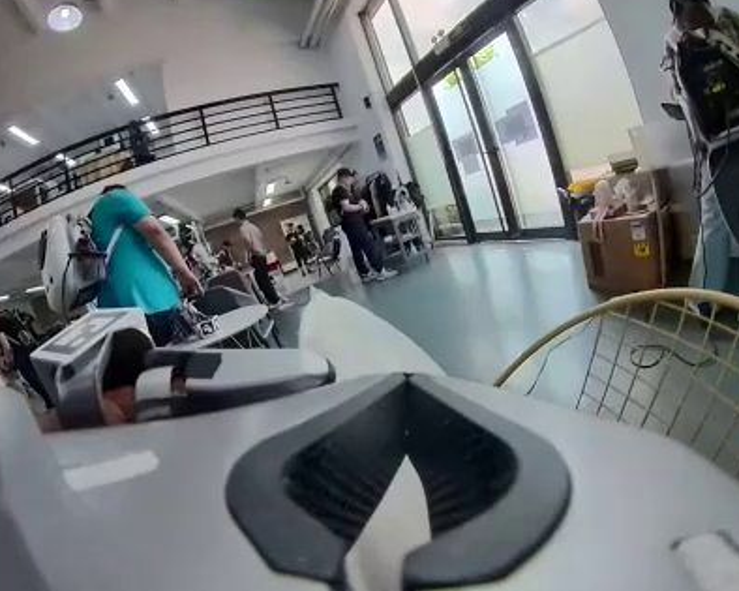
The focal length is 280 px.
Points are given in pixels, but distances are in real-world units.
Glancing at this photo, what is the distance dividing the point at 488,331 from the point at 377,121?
13.014 feet

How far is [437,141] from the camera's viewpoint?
3.430m

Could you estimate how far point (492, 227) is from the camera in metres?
3.367

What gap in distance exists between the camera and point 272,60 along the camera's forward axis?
4274mm

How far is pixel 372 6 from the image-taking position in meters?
3.290

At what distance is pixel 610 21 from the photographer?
3.210 ft

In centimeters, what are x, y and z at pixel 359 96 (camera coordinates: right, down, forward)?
(-26.9, -348.5, 426.8)

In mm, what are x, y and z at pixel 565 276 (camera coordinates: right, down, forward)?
(1455, -92, 1831)

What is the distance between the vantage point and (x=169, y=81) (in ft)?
12.115

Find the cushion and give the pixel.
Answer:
(381,520)

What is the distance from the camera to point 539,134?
7.253ft

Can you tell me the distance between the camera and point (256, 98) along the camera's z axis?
433.4 centimetres

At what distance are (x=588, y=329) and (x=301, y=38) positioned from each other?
6694 millimetres

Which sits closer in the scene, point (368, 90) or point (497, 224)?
point (497, 224)

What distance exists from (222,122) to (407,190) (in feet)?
11.636

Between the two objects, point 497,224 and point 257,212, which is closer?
point 497,224

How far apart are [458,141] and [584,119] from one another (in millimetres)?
1711

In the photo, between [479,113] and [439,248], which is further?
[439,248]
